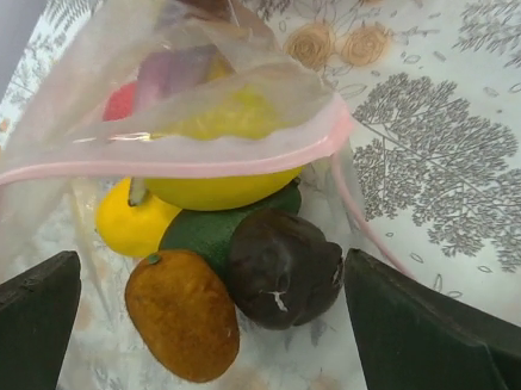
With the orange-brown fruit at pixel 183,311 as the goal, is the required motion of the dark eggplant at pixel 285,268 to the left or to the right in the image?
left
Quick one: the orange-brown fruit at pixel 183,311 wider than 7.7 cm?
no
